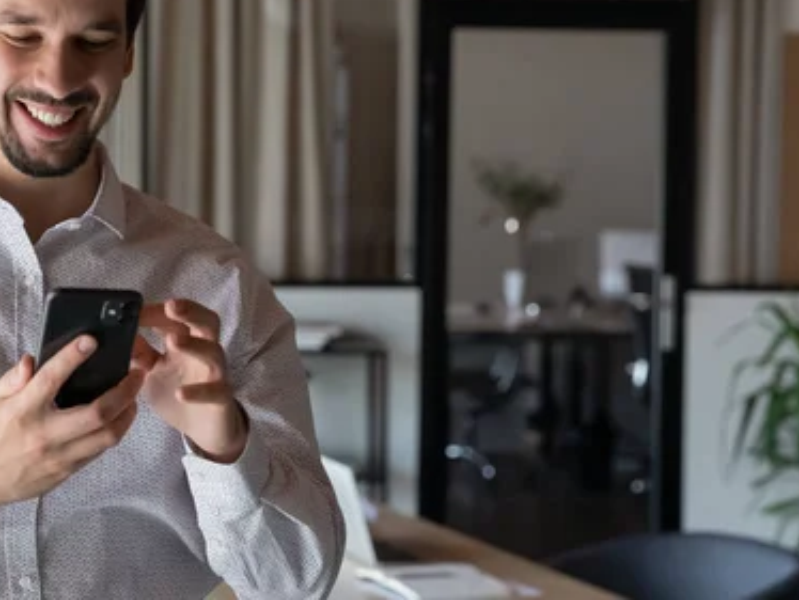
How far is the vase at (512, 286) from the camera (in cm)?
659.8
